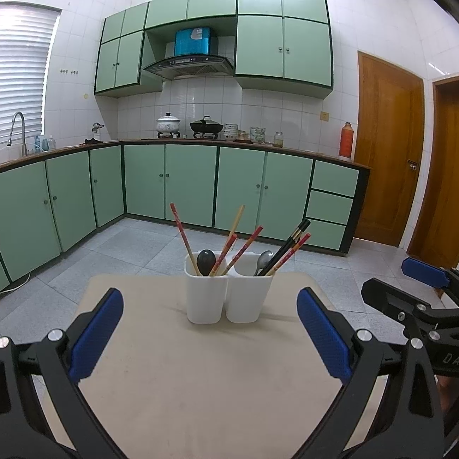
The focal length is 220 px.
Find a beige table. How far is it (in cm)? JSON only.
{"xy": [194, 381], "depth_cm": 27.6}
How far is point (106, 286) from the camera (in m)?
0.456
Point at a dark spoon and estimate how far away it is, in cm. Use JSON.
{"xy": [205, 261], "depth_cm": 38.7}
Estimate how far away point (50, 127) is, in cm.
144.1
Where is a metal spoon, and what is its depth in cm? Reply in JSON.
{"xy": [264, 260], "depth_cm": 38.8}
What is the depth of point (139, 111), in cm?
221.3
